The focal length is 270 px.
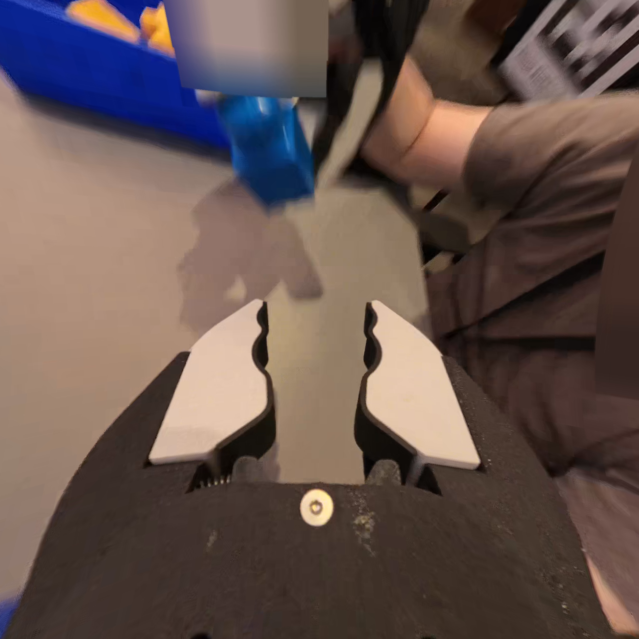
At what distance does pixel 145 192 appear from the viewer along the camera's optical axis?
1.018ft

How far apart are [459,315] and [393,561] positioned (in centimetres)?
42.2

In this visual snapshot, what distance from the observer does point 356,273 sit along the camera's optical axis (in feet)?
1.23

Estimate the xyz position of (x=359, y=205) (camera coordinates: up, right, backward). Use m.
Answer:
(0.175, 0.062, -0.410)

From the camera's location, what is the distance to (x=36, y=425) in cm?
22.9

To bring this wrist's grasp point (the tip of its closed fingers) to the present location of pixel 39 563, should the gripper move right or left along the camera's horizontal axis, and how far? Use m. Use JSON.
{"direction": "left", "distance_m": 0.046}

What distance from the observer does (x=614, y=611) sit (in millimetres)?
200

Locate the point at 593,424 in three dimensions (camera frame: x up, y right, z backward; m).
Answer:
(-0.103, 0.269, -0.263)

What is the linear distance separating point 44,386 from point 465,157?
20.52 inches

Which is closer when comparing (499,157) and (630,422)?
(630,422)

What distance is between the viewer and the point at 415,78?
0.33 metres

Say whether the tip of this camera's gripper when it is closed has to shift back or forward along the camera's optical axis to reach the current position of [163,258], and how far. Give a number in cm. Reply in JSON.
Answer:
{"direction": "forward", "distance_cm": 15.4}

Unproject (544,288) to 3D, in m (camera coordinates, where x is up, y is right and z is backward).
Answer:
(0.037, 0.268, -0.319)

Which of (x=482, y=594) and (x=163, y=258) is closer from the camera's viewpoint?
(x=482, y=594)

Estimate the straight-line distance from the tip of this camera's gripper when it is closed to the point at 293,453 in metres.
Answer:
0.21

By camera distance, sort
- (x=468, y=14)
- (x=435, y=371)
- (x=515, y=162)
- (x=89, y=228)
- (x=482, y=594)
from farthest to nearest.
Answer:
1. (x=468, y=14)
2. (x=515, y=162)
3. (x=89, y=228)
4. (x=435, y=371)
5. (x=482, y=594)

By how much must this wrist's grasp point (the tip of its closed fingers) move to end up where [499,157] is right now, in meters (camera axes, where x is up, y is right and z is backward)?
(0.186, 0.215, -0.176)

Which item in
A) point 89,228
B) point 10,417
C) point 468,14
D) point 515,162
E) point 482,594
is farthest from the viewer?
point 468,14

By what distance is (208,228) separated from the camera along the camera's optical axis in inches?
12.75

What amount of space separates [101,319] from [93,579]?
0.950ft

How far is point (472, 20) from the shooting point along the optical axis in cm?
216.3

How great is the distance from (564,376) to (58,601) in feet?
1.30

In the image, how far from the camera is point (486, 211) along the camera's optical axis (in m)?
1.67

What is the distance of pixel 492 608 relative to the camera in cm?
3.9

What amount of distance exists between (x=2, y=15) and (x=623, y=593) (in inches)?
26.59

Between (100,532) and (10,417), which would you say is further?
(10,417)

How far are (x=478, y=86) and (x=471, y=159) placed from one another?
2476 mm
